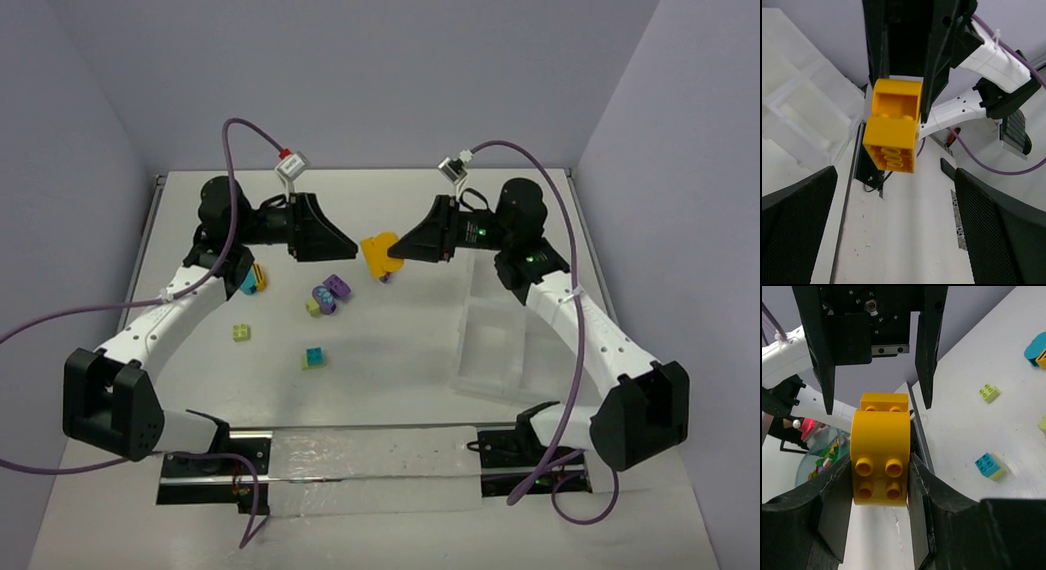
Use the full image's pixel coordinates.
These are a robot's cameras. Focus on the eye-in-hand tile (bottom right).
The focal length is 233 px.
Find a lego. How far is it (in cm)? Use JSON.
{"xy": [879, 452], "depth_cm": 12.8}
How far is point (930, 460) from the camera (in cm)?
59.0
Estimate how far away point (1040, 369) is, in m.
0.46
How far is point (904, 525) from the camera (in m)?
0.57
